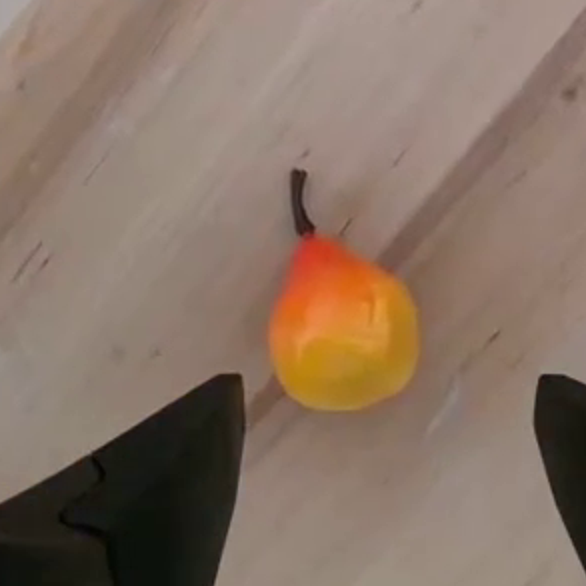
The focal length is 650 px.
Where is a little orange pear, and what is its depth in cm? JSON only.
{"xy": [341, 327], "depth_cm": 12.1}
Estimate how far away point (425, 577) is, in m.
0.154
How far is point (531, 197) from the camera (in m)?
0.148
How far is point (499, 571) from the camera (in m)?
0.155
